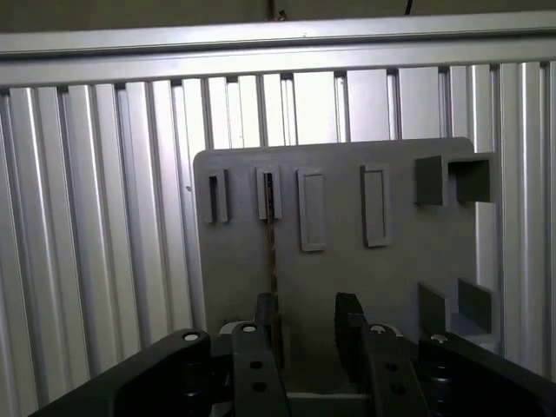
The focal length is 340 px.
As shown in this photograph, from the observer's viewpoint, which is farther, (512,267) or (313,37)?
(512,267)

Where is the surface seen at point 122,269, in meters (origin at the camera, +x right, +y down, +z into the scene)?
(-0.114, 0.042, 0.250)

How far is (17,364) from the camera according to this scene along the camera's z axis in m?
0.251

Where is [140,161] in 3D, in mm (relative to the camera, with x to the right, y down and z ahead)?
(-99, -37, 246)

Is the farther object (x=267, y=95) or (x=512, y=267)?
(x=512, y=267)

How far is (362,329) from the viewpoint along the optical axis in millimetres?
112

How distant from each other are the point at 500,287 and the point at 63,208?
0.338m

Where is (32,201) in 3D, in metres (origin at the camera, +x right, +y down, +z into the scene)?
(-0.177, -0.008, 0.244)

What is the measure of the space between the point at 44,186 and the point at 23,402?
162 mm

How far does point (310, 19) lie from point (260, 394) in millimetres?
258

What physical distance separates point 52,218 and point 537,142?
36.9cm

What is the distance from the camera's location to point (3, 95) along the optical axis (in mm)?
241

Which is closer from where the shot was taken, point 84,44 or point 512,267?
point 84,44

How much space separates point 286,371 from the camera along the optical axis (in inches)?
10.13

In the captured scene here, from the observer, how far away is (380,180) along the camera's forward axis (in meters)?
0.244

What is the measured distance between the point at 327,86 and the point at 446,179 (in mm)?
106

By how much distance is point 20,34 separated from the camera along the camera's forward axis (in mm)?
236

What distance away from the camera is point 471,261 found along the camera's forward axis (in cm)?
26.1

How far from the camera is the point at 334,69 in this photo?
0.251 m

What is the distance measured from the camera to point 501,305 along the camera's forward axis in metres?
0.271

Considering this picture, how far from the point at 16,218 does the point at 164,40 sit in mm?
166
